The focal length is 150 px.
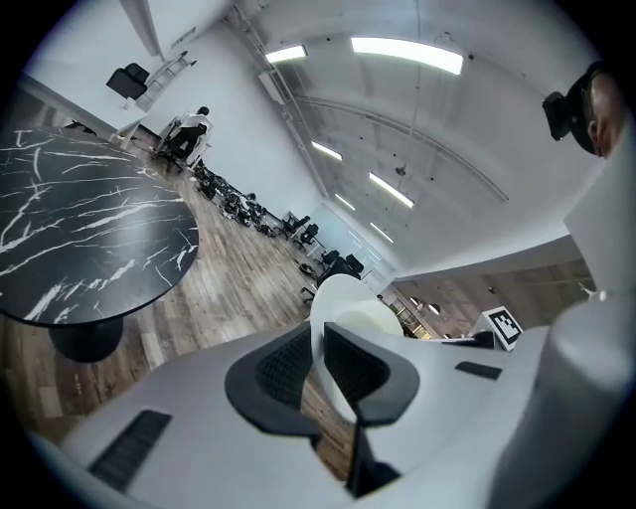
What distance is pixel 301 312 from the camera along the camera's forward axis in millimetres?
2183

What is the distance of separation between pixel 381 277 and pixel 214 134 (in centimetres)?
723.7

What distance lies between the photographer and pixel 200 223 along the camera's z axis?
173.5 centimetres

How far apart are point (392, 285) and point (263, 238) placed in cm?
512.0

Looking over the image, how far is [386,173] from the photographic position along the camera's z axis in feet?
12.863

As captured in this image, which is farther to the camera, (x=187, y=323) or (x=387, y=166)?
(x=387, y=166)

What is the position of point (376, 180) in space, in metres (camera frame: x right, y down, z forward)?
(1.395, -1.675, 3.167)

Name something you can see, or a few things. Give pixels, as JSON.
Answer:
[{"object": "table", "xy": [89, 229]}, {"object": "plate", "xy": [364, 319]}]

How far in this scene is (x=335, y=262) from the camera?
2.525m

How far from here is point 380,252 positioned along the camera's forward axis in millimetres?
5846

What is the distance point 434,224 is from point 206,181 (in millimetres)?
6005

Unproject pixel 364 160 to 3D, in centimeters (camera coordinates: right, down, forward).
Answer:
(153.6, -293.9, 425.0)

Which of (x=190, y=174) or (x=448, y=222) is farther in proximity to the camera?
(x=448, y=222)

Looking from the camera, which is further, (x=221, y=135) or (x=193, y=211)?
(x=221, y=135)

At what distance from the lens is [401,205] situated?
4566mm

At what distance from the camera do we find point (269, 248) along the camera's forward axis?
331.9cm

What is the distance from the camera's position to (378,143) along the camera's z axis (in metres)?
3.125

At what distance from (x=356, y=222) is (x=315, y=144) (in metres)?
3.602
